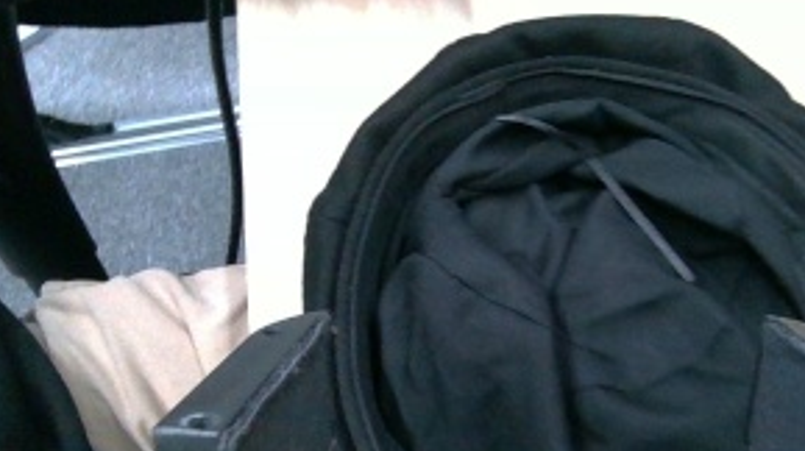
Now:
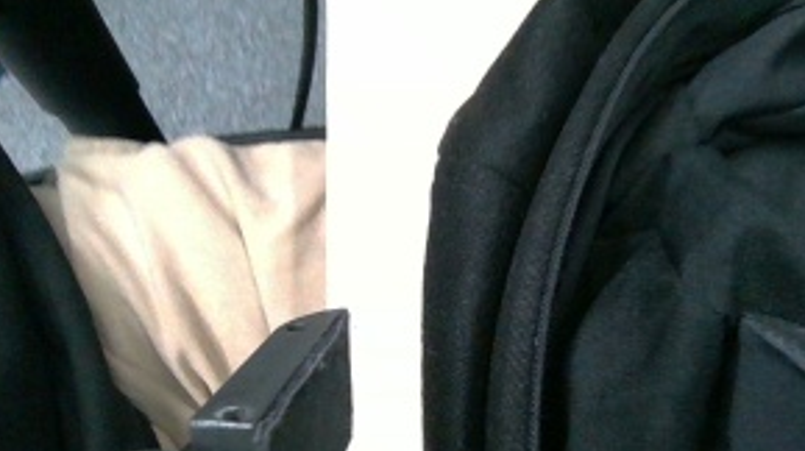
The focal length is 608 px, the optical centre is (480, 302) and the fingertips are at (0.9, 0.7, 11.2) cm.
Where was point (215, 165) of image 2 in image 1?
[166, 285]
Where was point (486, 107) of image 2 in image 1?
[329, 190]
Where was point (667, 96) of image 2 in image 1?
[426, 177]
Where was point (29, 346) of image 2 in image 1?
[25, 416]
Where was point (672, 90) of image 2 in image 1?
[428, 175]
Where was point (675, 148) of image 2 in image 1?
[429, 200]
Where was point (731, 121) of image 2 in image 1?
[459, 183]
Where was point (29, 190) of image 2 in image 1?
[18, 321]
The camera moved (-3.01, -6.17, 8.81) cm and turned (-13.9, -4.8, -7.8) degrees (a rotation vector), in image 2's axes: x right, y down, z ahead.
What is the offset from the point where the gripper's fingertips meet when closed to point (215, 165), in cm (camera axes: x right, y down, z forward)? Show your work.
Match in image 1: (166, 285)
Lens distortion: small
Corrected for the turn = (166, 285) rotated by (13.9, 4.8, 7.8) degrees = (231, 97)
Disparity in y = 97 − 165 = -68 px
Pixels from centre = 97 − 302 = -205 px
Depth = (focal length × move down − pixels from centre × move ahead) / disparity = (608 × (-6.17) − (-205) × 8.81) / (-68) = (-3751.36 − (-1806.05)) / (-68) = -1945.31 / (-68) = 28.6 cm
Right of the camera = (x − centre x) × depth / focal length = (215 − 480) × 28.6 / 608 = -12.5 cm
Down from the camera = (y − centre y) × depth / focal length = (165 − 302) × 28.6 / 608 = -6.4 cm
From the fingertips = (right, down, depth) − fingertips = (-12.5, -6.4, 28.6) − (0.9, 0.7, 11.2) = (-13.4, -7.1, 17.4) cm
Between the fingers? no
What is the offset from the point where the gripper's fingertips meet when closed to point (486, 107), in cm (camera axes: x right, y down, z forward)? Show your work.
Match in image 1: (329, 190)
Lens distortion: small
Corrected for the turn = (329, 190) rotated by (13.9, 4.8, 7.8) degrees = (400, 13)
Disparity in y = 13 − 107 = -94 px
Pixels from centre = 13 − 302 = -289 px
Depth = (focal length × move down − pixels from centre × move ahead) / disparity = (608 × (-6.17) − (-289) × 8.81) / (-94) = (-3751.36 − (-2546.09)) / (-94) = -1205.27 / (-94) = 12.8 cm
Right of the camera = (x − centre x) × depth / focal length = (486 − 480) × 12.8 / 608 = 0.1 cm
Down from the camera = (y − centre y) × depth / focal length = (107 − 302) × 12.8 / 608 = -4.1 cm
From the fingertips = (right, down, depth) − fingertips = (0.1, -4.1, 12.8) − (0.9, 0.7, 11.2) = (-0.8, -4.8, 1.6) cm
Between the fingers? no
